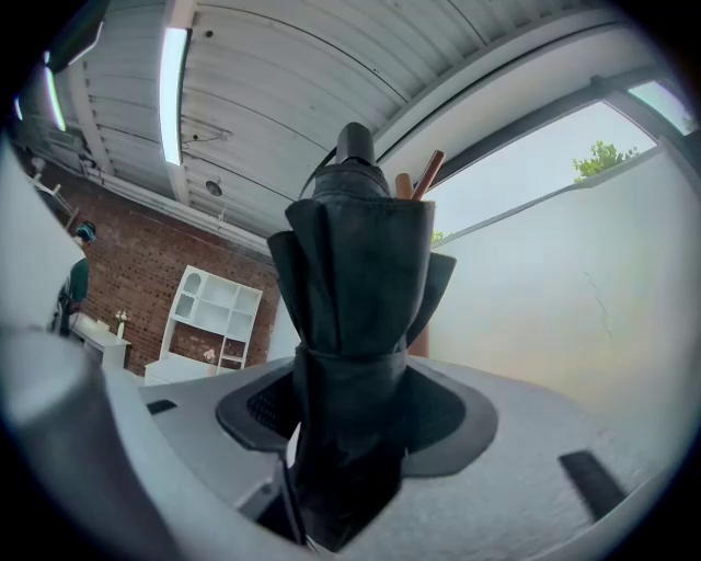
Input: which of the spot at pixel 226,320 and the spot at pixel 386,340 does the camera see from farther away
Output: spot at pixel 226,320
Input: which of the spot at pixel 310,133 and the spot at pixel 352,316 does the camera see from farther away
Output: spot at pixel 310,133
Input: which of the folded black umbrella near 356,286 and the spot at pixel 259,264 does the camera see from farther away
Output: spot at pixel 259,264
